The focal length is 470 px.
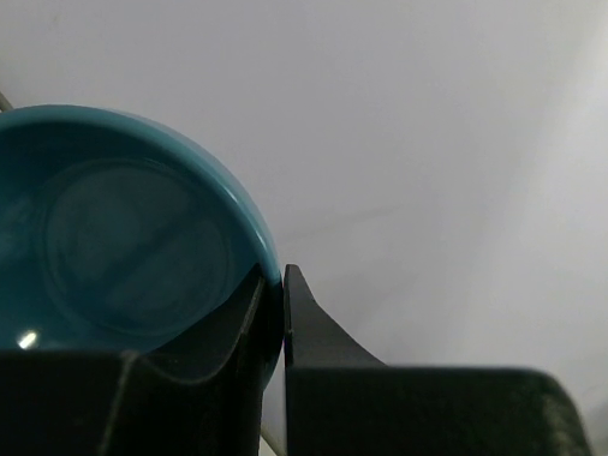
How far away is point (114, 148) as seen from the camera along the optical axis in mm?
153

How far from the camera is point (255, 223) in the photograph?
0.427 ft

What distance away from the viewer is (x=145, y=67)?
1.698 ft

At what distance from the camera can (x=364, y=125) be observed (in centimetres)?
56.1

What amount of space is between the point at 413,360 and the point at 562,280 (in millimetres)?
235

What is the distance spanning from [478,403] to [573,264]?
0.714 metres

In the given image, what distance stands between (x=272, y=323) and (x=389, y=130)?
1.648 feet

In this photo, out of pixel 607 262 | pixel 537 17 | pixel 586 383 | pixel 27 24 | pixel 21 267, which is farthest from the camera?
pixel 586 383

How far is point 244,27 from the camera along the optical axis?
513 mm

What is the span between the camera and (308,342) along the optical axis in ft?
0.279

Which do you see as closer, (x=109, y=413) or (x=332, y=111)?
(x=109, y=413)

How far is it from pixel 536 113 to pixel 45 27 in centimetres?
57.8

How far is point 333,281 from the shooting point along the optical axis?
62.4 cm

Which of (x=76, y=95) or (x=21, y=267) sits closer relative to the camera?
(x=21, y=267)

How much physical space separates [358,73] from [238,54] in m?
0.139

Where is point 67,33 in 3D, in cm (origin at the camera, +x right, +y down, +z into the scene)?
(-25.7, -21.3, 49.8)

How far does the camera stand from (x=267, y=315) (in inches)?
3.94

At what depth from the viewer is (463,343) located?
2.214 ft

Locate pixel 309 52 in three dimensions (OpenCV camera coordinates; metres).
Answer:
(0.006, -0.200, 0.529)

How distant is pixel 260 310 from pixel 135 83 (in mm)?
492

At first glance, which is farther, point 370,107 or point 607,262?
point 607,262

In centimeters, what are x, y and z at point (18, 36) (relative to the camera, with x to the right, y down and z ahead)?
(-31.0, -20.8, 49.5)

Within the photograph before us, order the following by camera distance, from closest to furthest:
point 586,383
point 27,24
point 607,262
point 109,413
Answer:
point 109,413
point 27,24
point 607,262
point 586,383
